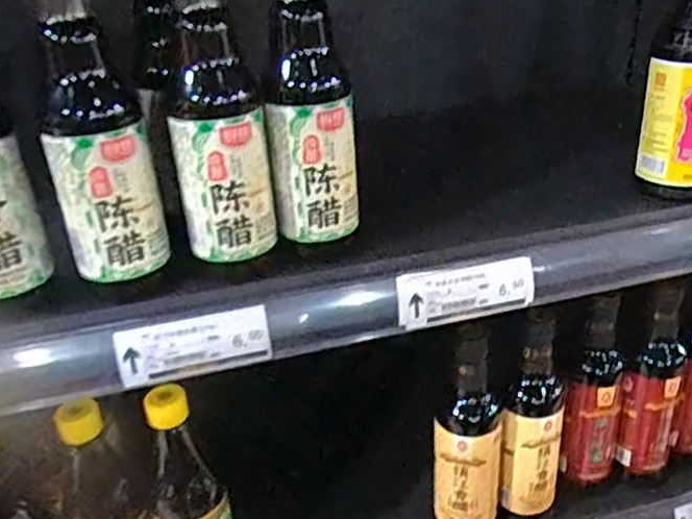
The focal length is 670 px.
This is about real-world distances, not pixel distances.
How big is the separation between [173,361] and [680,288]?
47.7 cm

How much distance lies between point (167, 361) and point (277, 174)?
0.15 metres

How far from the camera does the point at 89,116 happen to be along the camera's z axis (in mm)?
423

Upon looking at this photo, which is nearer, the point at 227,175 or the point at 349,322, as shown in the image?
the point at 227,175

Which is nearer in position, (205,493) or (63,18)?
(63,18)

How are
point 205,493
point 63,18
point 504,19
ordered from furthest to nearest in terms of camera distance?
point 504,19
point 205,493
point 63,18

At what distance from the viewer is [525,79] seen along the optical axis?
89.4 centimetres

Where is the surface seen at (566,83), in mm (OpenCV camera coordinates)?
(300, -239, 900)

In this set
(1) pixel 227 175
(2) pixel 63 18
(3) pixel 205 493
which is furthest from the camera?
(3) pixel 205 493

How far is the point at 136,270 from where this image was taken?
0.46 m

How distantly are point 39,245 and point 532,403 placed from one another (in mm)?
442

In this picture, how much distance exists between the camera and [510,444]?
647 millimetres

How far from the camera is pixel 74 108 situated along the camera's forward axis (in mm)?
416

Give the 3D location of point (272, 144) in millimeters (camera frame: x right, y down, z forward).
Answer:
(-50, -78, 460)

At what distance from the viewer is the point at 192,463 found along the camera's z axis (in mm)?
565

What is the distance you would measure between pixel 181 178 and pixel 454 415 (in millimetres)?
330

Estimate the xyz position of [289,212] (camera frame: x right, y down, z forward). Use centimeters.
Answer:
(-4.1, -3.4, 48.3)

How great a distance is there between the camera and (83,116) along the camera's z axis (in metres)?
0.42

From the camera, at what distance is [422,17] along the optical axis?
0.82 m

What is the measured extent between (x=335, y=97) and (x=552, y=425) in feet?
1.25

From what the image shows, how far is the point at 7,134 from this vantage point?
42.0cm

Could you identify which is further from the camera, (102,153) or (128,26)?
(128,26)
